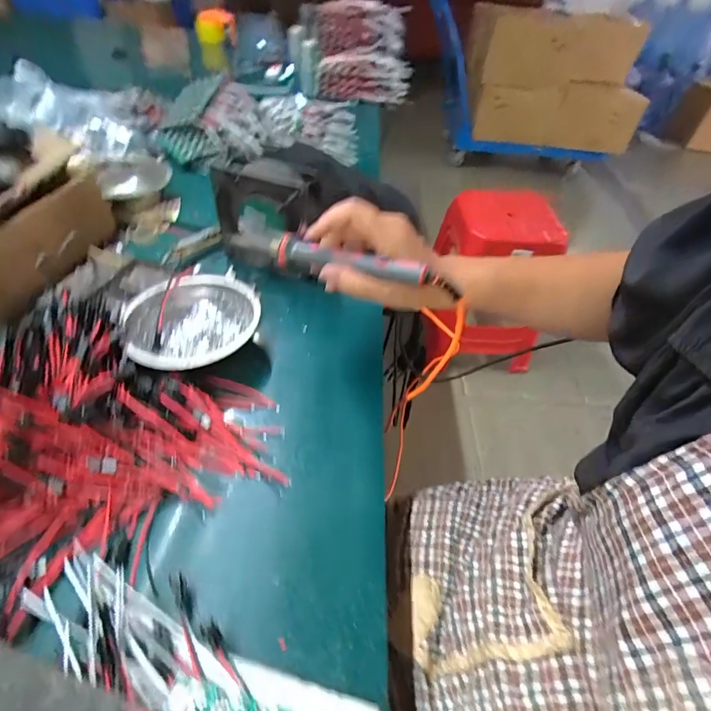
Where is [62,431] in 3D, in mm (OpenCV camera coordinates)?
(-210, 54, 294)

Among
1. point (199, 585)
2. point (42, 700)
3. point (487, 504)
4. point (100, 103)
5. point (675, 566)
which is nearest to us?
point (675, 566)

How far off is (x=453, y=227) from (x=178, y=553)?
45.95 inches

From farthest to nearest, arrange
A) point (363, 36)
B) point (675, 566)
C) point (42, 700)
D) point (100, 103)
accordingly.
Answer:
point (363, 36) > point (100, 103) > point (42, 700) > point (675, 566)

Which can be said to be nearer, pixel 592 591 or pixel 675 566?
pixel 675 566

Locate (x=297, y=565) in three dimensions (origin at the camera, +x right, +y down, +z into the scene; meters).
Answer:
(-0.040, 0.146, 0.285)

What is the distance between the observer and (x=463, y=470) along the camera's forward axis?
131.8cm

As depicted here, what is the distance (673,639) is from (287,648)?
8.00 inches

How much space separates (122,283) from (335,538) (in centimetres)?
37.3

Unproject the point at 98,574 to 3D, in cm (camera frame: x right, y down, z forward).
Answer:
(-16.6, 14.1, 26.4)

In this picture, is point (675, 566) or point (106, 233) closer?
point (675, 566)

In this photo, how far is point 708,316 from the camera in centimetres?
19.3

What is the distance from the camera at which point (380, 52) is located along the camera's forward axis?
106.5cm

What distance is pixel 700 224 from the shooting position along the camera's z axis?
0.241 metres

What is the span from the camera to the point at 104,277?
0.469 metres

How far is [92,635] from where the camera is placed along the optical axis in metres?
0.238

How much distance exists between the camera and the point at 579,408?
127.2cm

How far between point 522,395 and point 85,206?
1177 millimetres

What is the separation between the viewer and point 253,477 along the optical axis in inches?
12.93

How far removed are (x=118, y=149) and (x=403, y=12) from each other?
94.6cm

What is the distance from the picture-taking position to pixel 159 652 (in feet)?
0.764

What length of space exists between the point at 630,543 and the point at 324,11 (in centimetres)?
132.1

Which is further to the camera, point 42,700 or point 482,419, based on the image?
point 482,419
